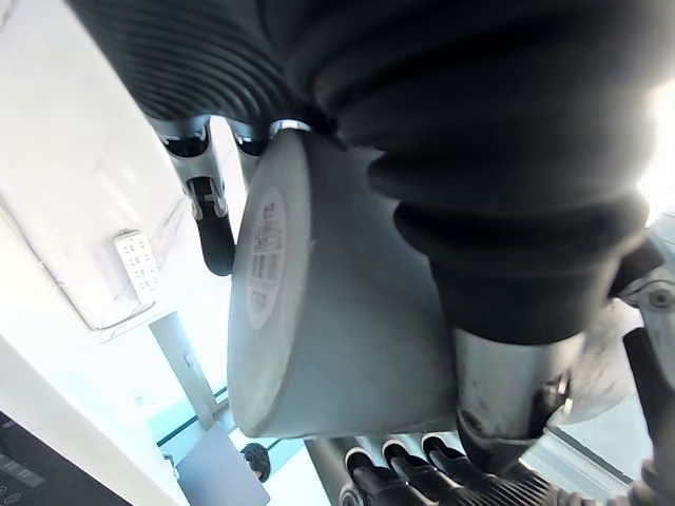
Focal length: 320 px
Q: Compared with the surface at (390, 371), is the surface at (659, 287) farther from the camera?
A: yes
Q: Give an estimate of the distance between the surface at (659, 287) and the surface at (217, 233). (in cm)
A: 27.7 cm
Q: Work out how much farther the surface at (533, 374) lies from the camera than the surface at (362, 71) does. (in cm)
A: Approximately 2.4 cm.
Q: How far does the surface at (217, 233) lie from the point of view of this shot, in cm?
A: The depth is 14.1 cm.
